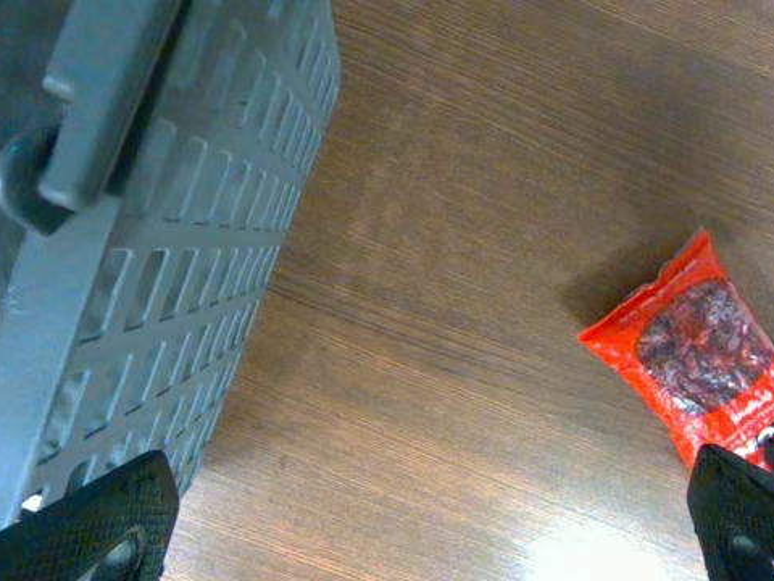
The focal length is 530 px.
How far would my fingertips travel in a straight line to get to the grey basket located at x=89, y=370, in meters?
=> 0.109 m
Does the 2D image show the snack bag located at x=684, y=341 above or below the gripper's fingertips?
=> above
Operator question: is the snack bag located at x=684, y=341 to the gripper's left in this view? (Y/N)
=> N
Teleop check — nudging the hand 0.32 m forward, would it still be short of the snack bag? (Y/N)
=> N
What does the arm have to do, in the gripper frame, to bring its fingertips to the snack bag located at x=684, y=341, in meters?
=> right 0.162 m, down 0.107 m, forward 0.221 m
